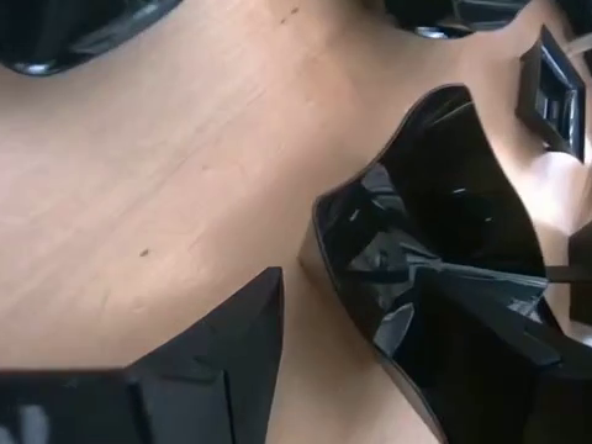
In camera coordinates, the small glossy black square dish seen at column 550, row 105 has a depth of 238 mm.
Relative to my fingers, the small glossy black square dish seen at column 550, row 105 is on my right.
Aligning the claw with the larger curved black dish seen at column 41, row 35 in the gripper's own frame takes 59 mm left and 62 mm up.
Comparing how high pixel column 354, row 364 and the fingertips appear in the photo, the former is lower.
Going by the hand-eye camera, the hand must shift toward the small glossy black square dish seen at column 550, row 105 up.
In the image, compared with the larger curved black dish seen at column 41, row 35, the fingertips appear lower.
